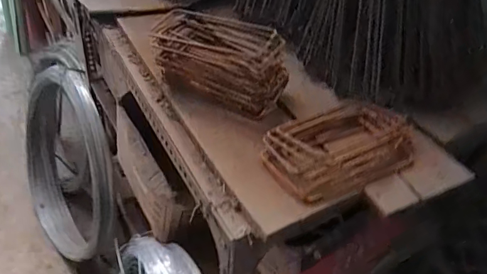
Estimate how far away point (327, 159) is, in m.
0.606
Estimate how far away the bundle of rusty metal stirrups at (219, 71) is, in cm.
73.4
